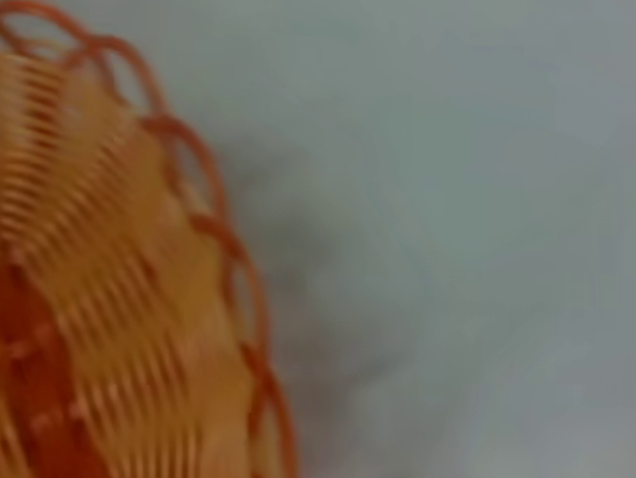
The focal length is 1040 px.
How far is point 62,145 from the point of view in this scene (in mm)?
271

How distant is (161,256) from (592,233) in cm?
10.9

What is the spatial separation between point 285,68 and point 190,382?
0.095 meters

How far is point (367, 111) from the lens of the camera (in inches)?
11.30

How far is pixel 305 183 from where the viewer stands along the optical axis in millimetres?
281

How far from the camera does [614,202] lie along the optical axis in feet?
0.901

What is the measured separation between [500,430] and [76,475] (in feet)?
0.340

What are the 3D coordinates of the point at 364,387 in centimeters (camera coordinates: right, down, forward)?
(1.2, 3.7, 26.2)

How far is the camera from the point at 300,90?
0.290 metres

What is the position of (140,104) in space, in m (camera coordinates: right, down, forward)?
(-0.050, -0.038, 0.292)

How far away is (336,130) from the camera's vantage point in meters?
0.286

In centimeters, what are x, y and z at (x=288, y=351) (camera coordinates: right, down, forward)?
(-0.7, 2.9, 26.5)

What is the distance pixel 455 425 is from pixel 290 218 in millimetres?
68

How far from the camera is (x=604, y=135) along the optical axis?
0.281 m

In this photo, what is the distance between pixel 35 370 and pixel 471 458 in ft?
0.364

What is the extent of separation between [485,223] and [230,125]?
74 mm

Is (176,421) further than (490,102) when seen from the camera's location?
No

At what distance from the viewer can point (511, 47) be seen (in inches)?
11.44

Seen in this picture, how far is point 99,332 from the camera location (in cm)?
26.2

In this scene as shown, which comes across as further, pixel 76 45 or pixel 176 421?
pixel 76 45
